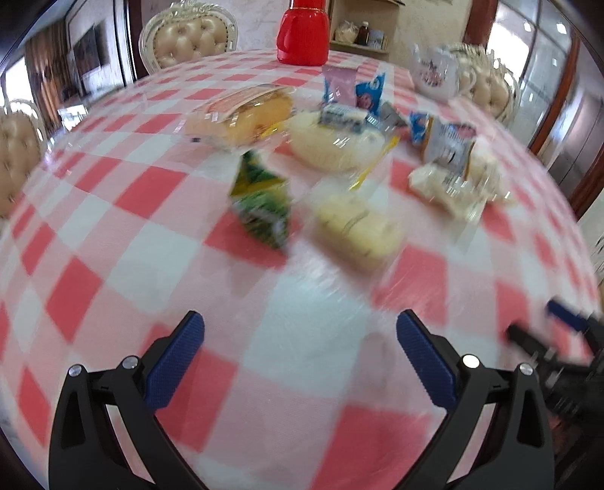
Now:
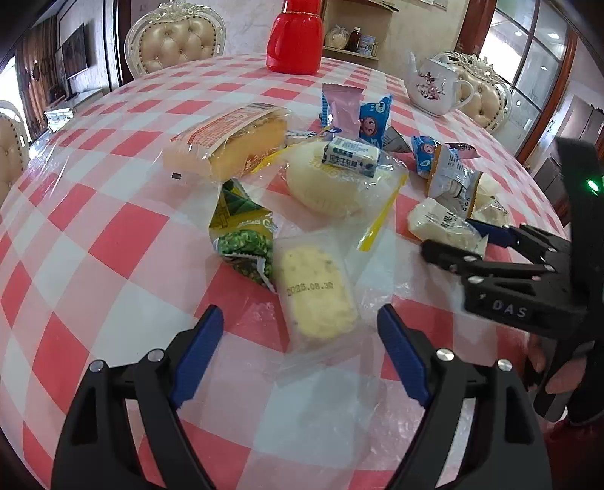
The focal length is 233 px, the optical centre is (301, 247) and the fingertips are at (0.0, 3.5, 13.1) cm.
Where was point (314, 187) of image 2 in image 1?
[311, 144]
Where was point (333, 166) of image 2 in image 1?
[328, 126]
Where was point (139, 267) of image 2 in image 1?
[159, 210]
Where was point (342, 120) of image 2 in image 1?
[340, 95]
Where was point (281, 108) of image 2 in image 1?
[287, 87]
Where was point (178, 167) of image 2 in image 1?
[197, 132]
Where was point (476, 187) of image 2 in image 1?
[470, 155]
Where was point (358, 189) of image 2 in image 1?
[349, 144]
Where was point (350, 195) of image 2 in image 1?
[342, 150]
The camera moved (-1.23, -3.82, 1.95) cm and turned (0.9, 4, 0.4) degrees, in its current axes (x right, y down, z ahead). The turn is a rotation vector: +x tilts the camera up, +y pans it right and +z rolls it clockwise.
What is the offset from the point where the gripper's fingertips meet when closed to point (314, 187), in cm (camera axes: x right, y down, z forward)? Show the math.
In image 1: (311, 144)
Lens distortion: too large to triangulate
Depth by eye: about 15.3 cm
Right of the camera = (x - centre x) * depth / focal length = (314 - 301) * 15.3 / 233 = 0.9 cm
Down from the camera = (y - centre y) * depth / focal length = (187 - 247) * 15.3 / 233 = -3.9 cm
Offset = (right, down, depth) - fingertips = (0.9, -3.9, 15.3) - (0.0, 3.5, 13.1) = (0.9, -7.4, 2.2) cm
If I closed now, would that point be between the fingertips? no
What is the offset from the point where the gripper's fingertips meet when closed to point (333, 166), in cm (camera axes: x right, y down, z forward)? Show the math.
In image 1: (328, 126)
Lens distortion: too large to triangulate
Depth by eye: about 14.8 cm
Right of the camera: about 2.2 cm
Down from the camera: about -5.5 cm
Offset = (right, down, depth) - fingertips = (2.2, -5.5, 14.8) - (0.0, 3.5, 13.1) = (2.2, -9.0, 1.7) cm
If I closed now, would that point be between the fingertips? no
